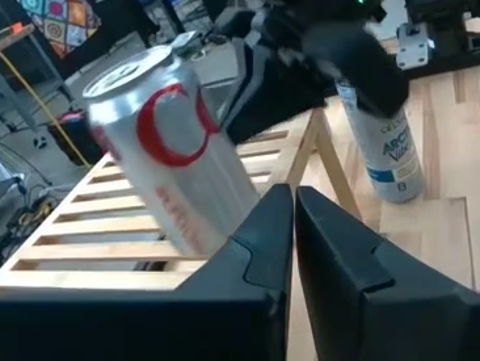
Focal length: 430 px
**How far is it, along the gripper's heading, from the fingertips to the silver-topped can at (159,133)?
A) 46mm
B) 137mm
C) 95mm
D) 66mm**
C)

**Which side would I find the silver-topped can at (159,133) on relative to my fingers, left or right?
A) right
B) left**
B)

